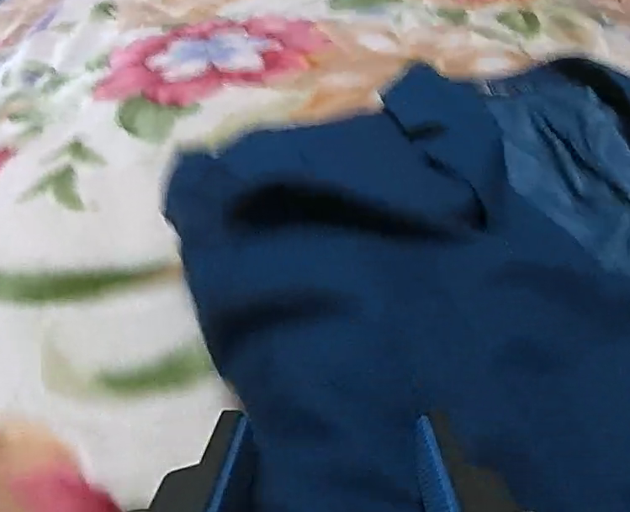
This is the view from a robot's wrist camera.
Checking: how far is point x=373, y=421 from my camera right now in metres? Roughly is fine. Reply in plain English. -> Somewhere near 0.14 metres.
How far is point x=373, y=421 away from point x=206, y=385 in metres? Roughly is fine. Reply in plain English. -> About 0.08 metres.
How far from the camera would you say point x=122, y=478 is in metres? Roughly is fine. Reply in plain English. -> That's 0.17 metres.
what depth is point x=206, y=385 at
Report lengths in metres. Roughly is fine. Reply in plain English. -> About 0.20 metres.
